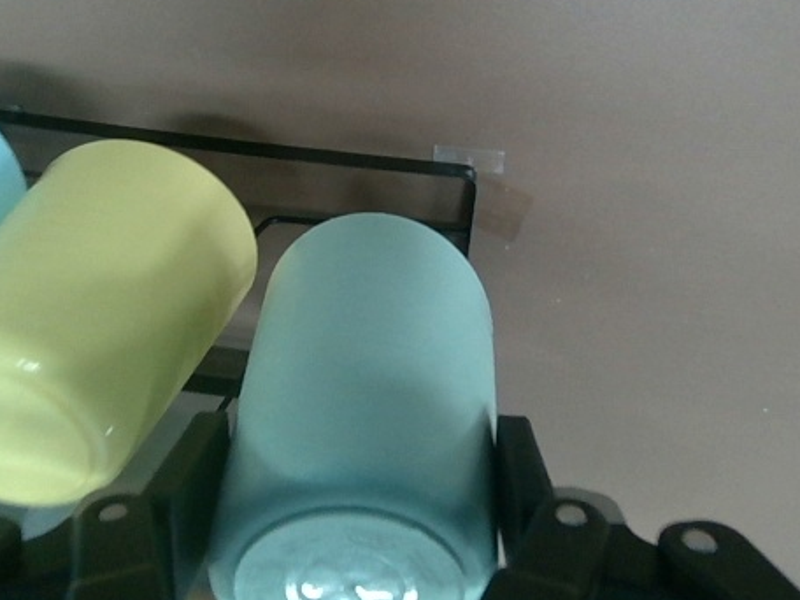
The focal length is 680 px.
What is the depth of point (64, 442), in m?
0.155
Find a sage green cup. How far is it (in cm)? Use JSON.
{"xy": [357, 428], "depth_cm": 12.3}
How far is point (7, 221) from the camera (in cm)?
18.3
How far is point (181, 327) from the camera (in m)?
0.182
